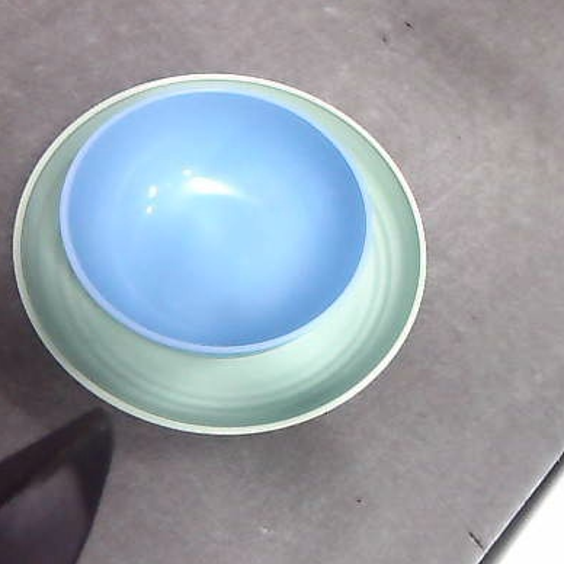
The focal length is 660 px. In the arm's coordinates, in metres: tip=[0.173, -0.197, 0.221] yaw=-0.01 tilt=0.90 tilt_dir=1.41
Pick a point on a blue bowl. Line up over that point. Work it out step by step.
Blue bowl: pixel (214, 212)
Spot straight below the gripper: (275, 557)
Error right in the image ≈ -0.044 m
Error up in the image ≈ 0.166 m
Image right, in the arm's axes = (cos(yaw), sin(yaw)) = (cos(-0.01), sin(-0.01)) = (1.000, -0.010)
Image up, in the arm's axes = (-sin(yaw), cos(yaw)) = (0.010, 1.000)
Move = error right × image right + error up × image up = -0.044 × (1.000, -0.010) + 0.166 × (0.010, 1.000) = (-0.042, 0.166) m
New position = tip + move = (0.173, -0.197) + (-0.042, 0.166) = (0.131, -0.031) m
Length of the move = √((-0.042)² + 0.166²) = 0.171 m
Lined up already (within 0.02 m)? 0.171 ≥ 0.02, so no
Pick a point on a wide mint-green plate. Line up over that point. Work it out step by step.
Wide mint-green plate: pixel (288, 384)
Spot straight below the gripper: (275, 557)
Error right in the image ≈ -0.001 m
Error up in the image ≈ 0.069 m
Image right, in the arm's axes = (cos(yaw), sin(yaw)) = (cos(-0.01), sin(-0.01)) = (1.000, -0.010)
Image up, in the arm's axes = (-sin(yaw), cos(yaw)) = (0.010, 1.000)
Move = error right × image right + error up × image up = -0.001 × (1.000, -0.010) + 0.069 × (0.010, 1.000) = (0.000, 0.069) m
New position = tip + move = (0.173, -0.197) + (0.000, 0.069) = (0.173, -0.128) m
Length of the move = √(0.000² + 0.069²) = 0.069 m
Lined up already (within 0.02 m)? 0.069 ≥ 0.02, so no
